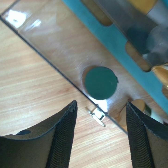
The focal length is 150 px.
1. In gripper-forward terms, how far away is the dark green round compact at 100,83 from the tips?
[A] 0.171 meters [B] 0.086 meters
B
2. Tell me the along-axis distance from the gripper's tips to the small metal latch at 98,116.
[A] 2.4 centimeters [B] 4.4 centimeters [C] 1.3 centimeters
B
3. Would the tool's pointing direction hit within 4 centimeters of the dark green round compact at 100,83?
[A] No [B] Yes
A
